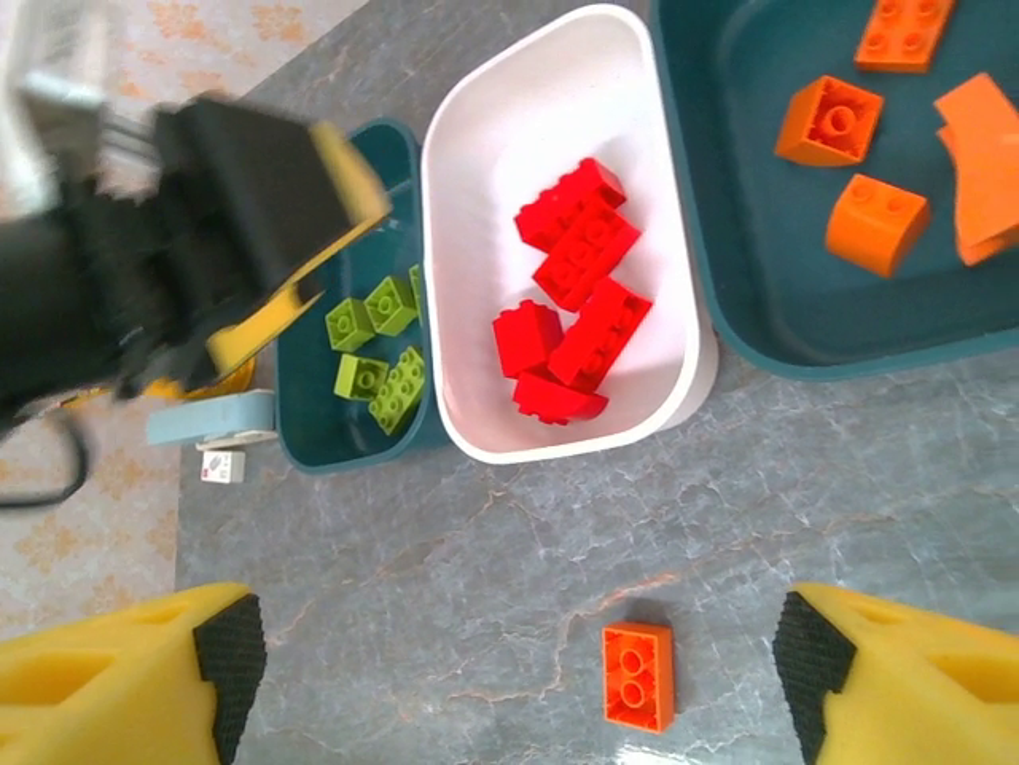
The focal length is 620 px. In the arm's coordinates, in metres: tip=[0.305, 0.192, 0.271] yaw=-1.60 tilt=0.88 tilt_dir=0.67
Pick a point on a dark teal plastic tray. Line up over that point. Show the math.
Dark teal plastic tray: pixel (801, 311)
Spot straight below the gripper: (852, 525)
Gap right in the picture ≈ -0.013 m
Gap up in the picture ≈ 0.106 m
Picture right, in the arm's axes = (cos(yaw), sin(yaw)) = (cos(-1.60), sin(-1.60)) = (-0.029, -1.000)
Picture up, in the arm's axes = (-sin(yaw), cos(yaw)) = (1.000, -0.029)
Move = gap right × picture right + gap up × picture up = -0.013 × (-0.029, -1.000) + 0.106 × (1.000, -0.029) = (0.106, 0.010) m
Target = tip + move = (0.305, 0.192) + (0.106, 0.010) = (0.411, 0.202) m
Length of the move = √(0.106² + 0.010²) = 0.106 m
Already lined up (within 0.02 m)? 0.106 ≥ 0.02, so no
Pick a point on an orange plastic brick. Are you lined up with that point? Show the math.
Orange plastic brick: pixel (833, 115)
Spot straight below the gripper: (852, 525)
Gap right in the picture ≈ 0.013 m (measured in the arm's xy plane; from this camera angle, the point appears left of the landing spot)
Gap up in the picture ≈ 0.195 m
Picture right, in the arm's axes = (cos(yaw), sin(yaw)) = (cos(-1.60), sin(-1.60)) = (-0.029, -1.000)
Picture up, in the arm's axes = (-sin(yaw), cos(yaw)) = (1.000, -0.029)
Move = gap right × picture right + gap up × picture up = 0.013 × (-0.029, -1.000) + 0.195 × (1.000, -0.029) = (0.195, -0.019) m
Target = tip + move = (0.305, 0.192) + (0.195, -0.019) = (0.500, 0.173) m
Length of the move = √(0.195² + (-0.019)²) = 0.196 m
Lined up (within 0.02 m)? 0.196 ≥ 0.02, so no
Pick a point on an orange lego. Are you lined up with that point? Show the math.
Orange lego: pixel (879, 219)
Spot straight below the gripper: (852, 525)
Gap right in the picture ≈ 0.029 m
Gap up in the picture ≈ 0.134 m
Picture right, in the arm's axes = (cos(yaw), sin(yaw)) = (cos(-1.60), sin(-1.60)) = (-0.029, -1.000)
Picture up, in the arm's axes = (-sin(yaw), cos(yaw)) = (1.000, -0.029)
Move = gap right × picture right + gap up × picture up = 0.029 × (-0.029, -1.000) + 0.134 × (1.000, -0.029) = (0.133, -0.033) m
Target = tip + move = (0.305, 0.192) + (0.133, -0.033) = (0.438, 0.159) m
Length of the move = √(0.133² + (-0.033)²) = 0.137 m
Lined up (within 0.02 m)? 0.137 ≥ 0.02, so no
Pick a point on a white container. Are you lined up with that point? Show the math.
White container: pixel (570, 94)
Spot straight below the gripper: (852, 525)
Gap right in the picture ≈ -0.136 m
Gap up in the picture ≈ 0.270 m
Picture right, in the arm's axes = (cos(yaw), sin(yaw)) = (cos(-1.60), sin(-1.60)) = (-0.029, -1.000)
Picture up, in the arm's axes = (-sin(yaw), cos(yaw)) = (1.000, -0.029)
Move = gap right × picture right + gap up × picture up = -0.136 × (-0.029, -1.000) + 0.270 × (1.000, -0.029) = (0.274, 0.128) m
Target = tip + move = (0.305, 0.192) + (0.274, 0.128) = (0.579, 0.320) m
Length of the move = √(0.274² + 0.128²) = 0.302 m
Lined up (within 0.02 m)? 0.302 ≥ 0.02, so no
